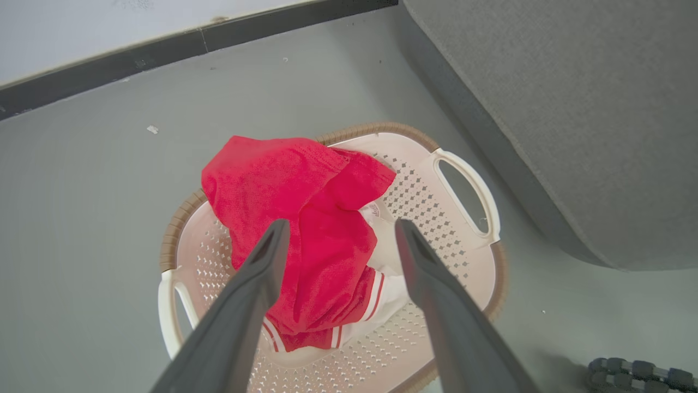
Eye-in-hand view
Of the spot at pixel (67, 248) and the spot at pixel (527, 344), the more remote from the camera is the spot at pixel (527, 344).
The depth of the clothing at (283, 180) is 257 millimetres.
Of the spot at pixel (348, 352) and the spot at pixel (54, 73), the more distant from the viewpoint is the spot at pixel (54, 73).
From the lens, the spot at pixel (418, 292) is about 80 millimetres away.
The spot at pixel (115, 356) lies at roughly 292 millimetres from the camera.
